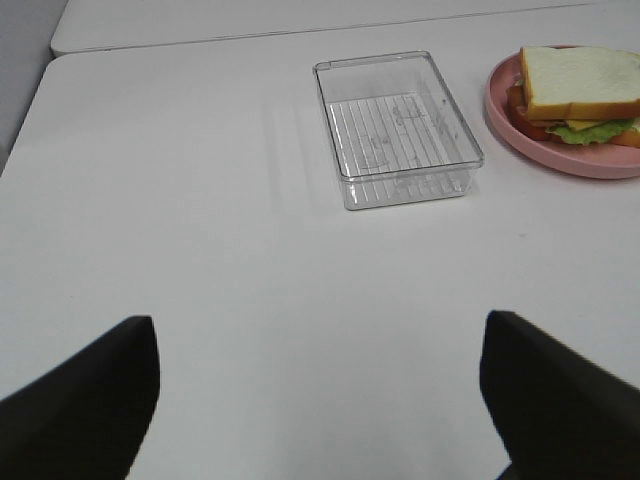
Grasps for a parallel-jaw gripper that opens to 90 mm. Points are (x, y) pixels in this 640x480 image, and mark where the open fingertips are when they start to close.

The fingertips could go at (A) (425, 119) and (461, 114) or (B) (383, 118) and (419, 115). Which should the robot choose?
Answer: A

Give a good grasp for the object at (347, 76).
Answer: [[415, 111], [462, 104]]

